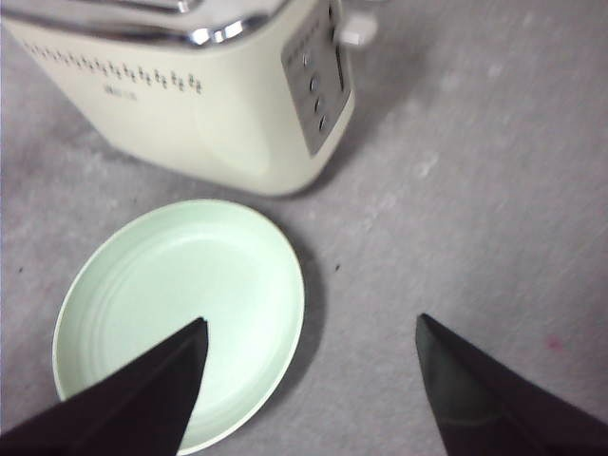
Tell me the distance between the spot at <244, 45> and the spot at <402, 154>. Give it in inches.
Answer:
7.6 in.
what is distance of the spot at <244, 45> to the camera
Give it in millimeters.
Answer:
243 mm.
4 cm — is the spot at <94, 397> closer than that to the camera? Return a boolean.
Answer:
False
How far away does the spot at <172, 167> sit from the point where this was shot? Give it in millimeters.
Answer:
404 mm.
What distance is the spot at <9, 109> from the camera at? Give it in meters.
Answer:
0.535 m.
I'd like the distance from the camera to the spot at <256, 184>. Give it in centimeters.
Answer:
36.1 cm.
